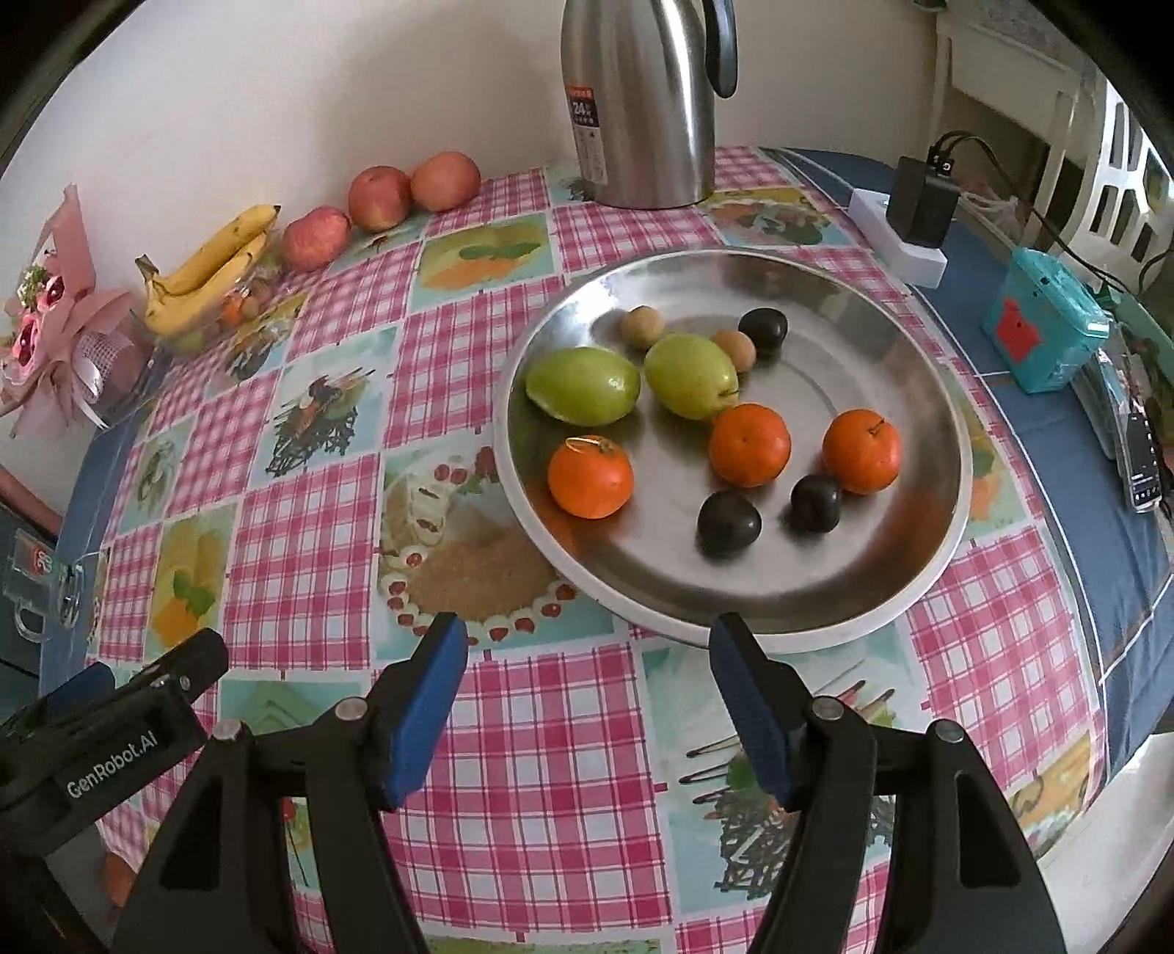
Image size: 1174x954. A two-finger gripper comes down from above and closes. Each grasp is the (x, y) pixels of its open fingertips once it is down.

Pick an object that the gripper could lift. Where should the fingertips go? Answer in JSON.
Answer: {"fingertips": [[791, 579], [832, 451]]}

